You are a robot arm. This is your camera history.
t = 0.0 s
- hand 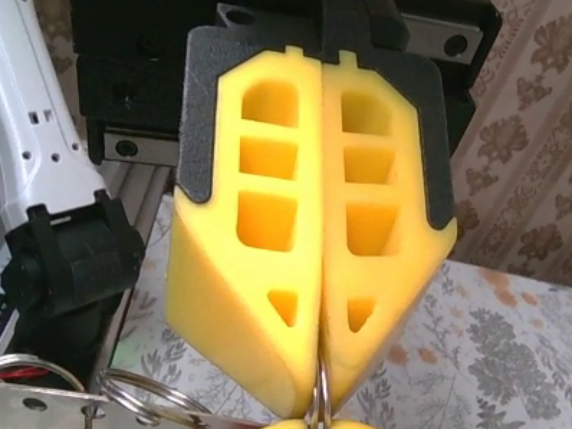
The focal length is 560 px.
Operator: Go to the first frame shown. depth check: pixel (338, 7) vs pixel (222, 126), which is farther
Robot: Pixel (338, 7)
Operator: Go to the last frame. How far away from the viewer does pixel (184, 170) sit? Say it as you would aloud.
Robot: Ninety-five millimetres
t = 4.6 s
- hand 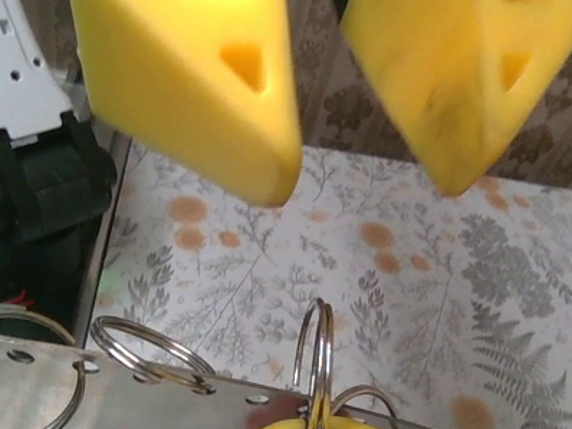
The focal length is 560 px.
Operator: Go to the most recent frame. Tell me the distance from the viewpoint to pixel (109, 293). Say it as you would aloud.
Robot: Four hundred seventy-six millimetres
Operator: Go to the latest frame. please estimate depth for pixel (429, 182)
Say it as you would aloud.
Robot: Seven hundred six millimetres
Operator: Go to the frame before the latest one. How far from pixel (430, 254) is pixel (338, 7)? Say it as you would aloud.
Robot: Fifty-seven millimetres
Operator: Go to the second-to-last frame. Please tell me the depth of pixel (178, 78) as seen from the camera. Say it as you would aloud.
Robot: One hundred thirty-eight millimetres
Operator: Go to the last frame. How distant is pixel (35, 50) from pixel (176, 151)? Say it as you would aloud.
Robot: Three hundred thirty-eight millimetres
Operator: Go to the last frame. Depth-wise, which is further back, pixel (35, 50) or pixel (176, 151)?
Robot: Pixel (35, 50)
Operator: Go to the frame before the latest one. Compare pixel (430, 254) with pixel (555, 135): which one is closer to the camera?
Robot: Pixel (430, 254)
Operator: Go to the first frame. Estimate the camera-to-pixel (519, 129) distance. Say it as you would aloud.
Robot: Seven hundred sixteen millimetres
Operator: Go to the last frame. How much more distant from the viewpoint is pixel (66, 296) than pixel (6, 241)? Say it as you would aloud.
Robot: Fifty-nine millimetres
